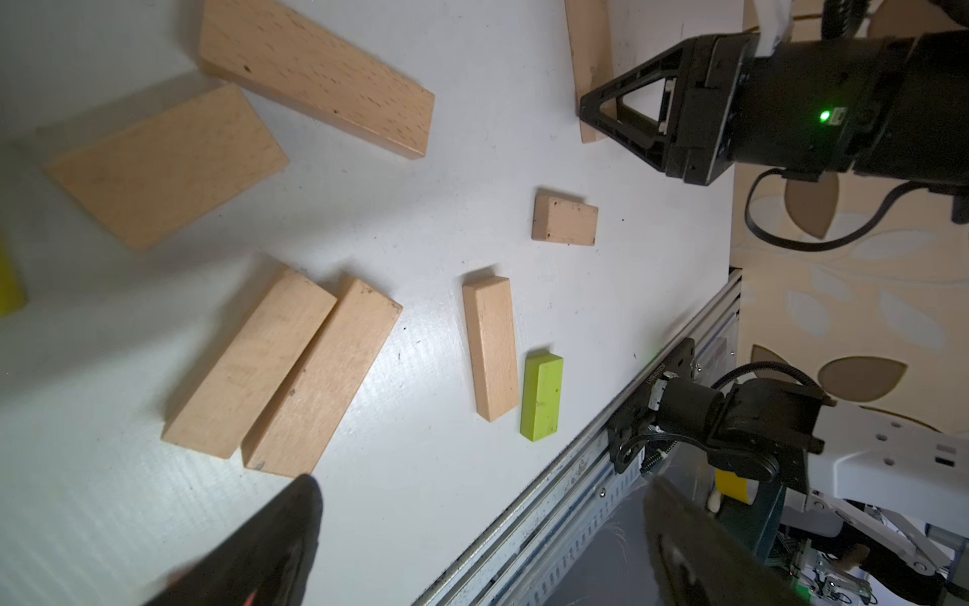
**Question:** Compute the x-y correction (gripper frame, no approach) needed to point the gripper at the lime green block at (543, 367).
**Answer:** Move the gripper 0.046 metres to the right and 0.068 metres down.

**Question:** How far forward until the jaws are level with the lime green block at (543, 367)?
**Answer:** It's 0.143 metres.

